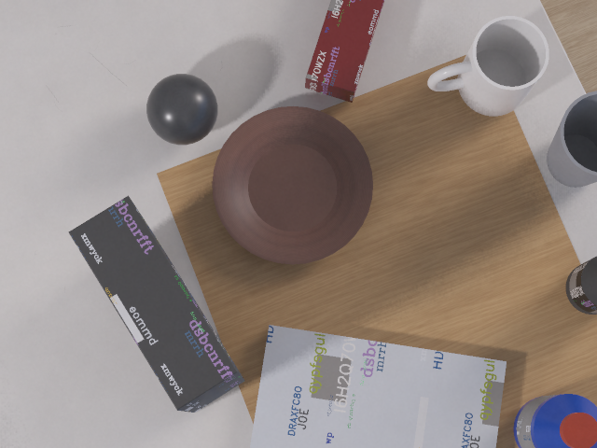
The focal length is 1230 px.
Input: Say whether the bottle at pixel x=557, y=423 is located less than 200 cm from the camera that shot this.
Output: yes
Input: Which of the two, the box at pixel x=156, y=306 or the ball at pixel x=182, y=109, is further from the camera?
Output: ball
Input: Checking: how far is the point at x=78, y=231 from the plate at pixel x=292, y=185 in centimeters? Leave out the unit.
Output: 27.1
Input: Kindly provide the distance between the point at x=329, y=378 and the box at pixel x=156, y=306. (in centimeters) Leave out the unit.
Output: 23.9
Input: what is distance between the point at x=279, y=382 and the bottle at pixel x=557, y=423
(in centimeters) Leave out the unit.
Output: 25.5
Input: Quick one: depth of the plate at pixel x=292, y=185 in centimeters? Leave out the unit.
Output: 117.2
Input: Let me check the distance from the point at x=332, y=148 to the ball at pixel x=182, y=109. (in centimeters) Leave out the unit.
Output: 15.1
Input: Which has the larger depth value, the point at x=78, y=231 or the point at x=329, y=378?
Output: point at x=329, y=378
